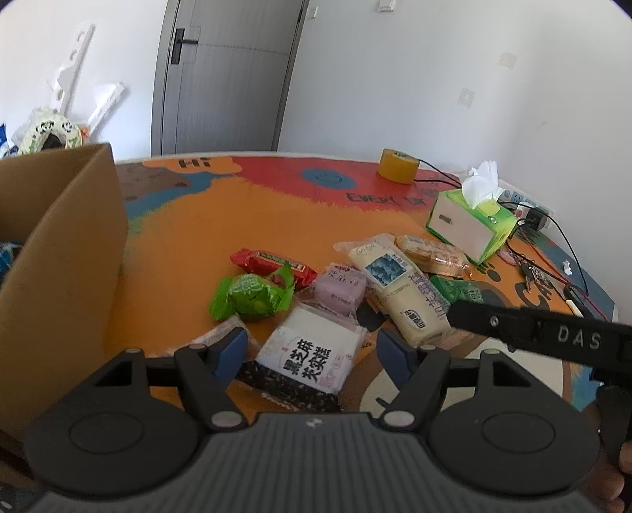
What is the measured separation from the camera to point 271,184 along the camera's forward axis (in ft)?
1.341

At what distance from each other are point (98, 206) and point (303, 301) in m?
0.151

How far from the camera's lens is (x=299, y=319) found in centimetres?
17.6

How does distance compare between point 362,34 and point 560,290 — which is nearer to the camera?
point 560,290

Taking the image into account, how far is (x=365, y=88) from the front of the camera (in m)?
1.125

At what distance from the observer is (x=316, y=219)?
348 millimetres

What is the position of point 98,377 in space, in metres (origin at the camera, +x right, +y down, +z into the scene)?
(-0.066, 0.035, 0.068)

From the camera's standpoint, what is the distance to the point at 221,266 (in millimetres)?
245

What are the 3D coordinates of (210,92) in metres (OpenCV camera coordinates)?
(-0.643, -1.065, 1.528)

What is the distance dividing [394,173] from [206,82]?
5.078ft

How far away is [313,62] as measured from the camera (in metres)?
1.434

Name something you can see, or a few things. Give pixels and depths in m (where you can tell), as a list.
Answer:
- green candy (251,296): 0.186 m
- long cream packet (399,292): 0.224 m
- cardboard box (67,268): 0.095 m
- purple cake (340,290): 0.210 m
- red bar (277,264)
- bench (190,237): 0.268 m

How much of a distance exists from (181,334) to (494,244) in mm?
371

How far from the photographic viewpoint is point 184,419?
5.6 centimetres

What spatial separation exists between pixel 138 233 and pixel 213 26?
1747 millimetres

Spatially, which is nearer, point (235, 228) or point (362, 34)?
point (235, 228)

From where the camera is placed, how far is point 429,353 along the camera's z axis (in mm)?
96

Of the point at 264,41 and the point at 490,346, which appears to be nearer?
the point at 490,346
